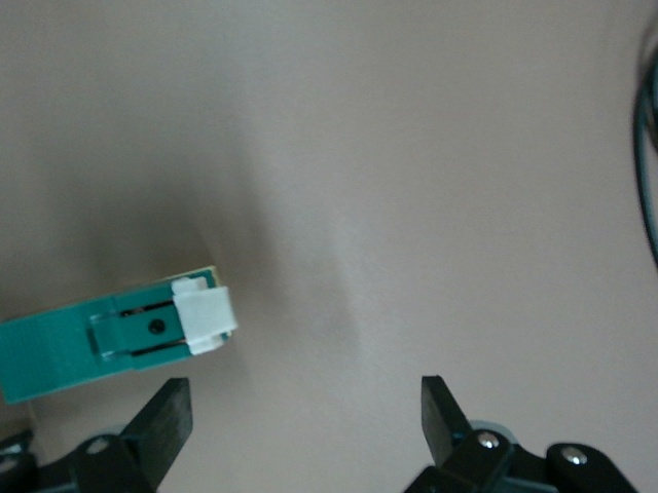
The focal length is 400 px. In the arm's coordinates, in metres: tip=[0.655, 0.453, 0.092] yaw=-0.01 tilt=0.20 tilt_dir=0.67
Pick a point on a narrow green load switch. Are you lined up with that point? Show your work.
Narrow green load switch: pixel (175, 318)
Going straight down, the gripper lands at: (290, 339)
Gap right in the picture ≈ -0.063 m
Gap up in the picture ≈ 0.023 m
Picture right, in the arm's axes = (cos(yaw), sin(yaw)) = (cos(-0.01), sin(-0.01)) = (1.000, -0.010)
Picture up, in the arm's axes = (-sin(yaw), cos(yaw)) = (0.010, 1.000)
Move = gap right * picture right + gap up * picture up = -0.063 * (1.000, -0.010) + 0.023 * (0.010, 1.000) = (-0.063, 0.024) m
Goal = tip + move = (0.655, 0.453) + (-0.063, 0.024) = (0.592, 0.477) m
Length of the move = sqrt((-0.063)^2 + 0.024^2) = 0.067 m
Lined up (within 0.02 m)? 0.067 >= 0.02, so no
